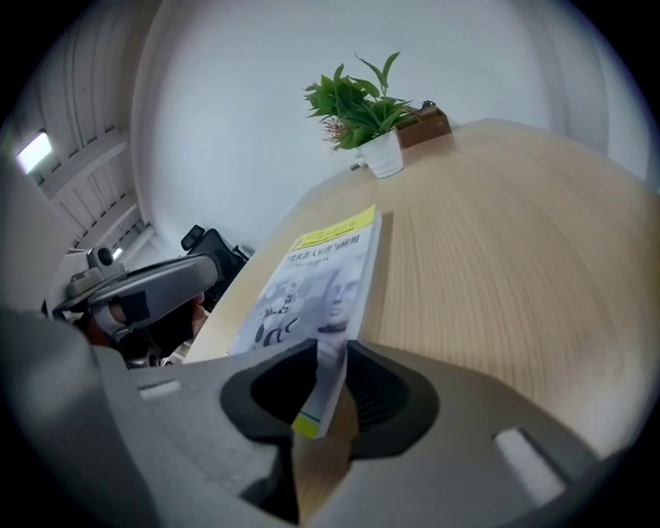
Between the book at (320, 278) and pixel (290, 242), the distance is 0.232 m.
Straight-line distance, pixel (384, 239) to pixel (257, 236): 1.499 m.
From the viewpoint of this photo, the book at (320, 278) is 0.186 m away.
The depth of pixel (384, 239) is 0.193 m.
